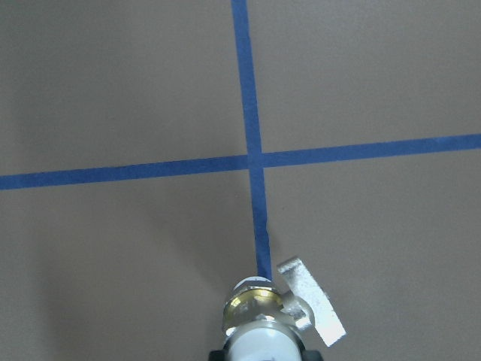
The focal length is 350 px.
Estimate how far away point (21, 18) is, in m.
0.235
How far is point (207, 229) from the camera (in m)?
0.243
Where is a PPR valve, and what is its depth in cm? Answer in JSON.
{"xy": [266, 320], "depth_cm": 17.3}
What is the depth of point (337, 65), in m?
0.233
